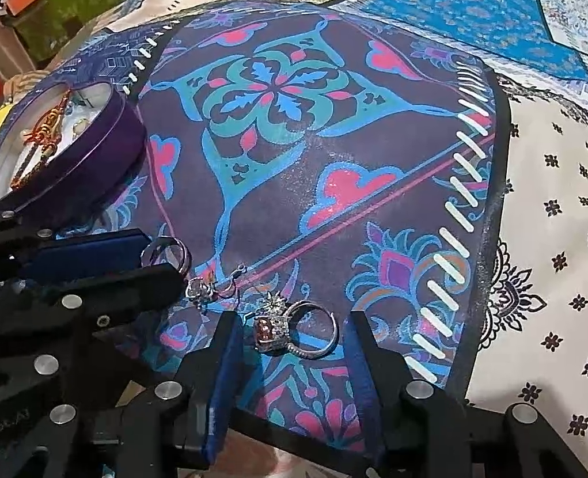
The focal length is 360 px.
Estimate the distance between the camera and the point at 66,136. Answer in cm. Answer: 15.9
Estimate how far from the lens the point at 155,182 is. Answer in cm. Answer: 15.9
Of the two, the point at 144,253 and the point at 186,336, which is closest to the camera? Answer: point at 186,336
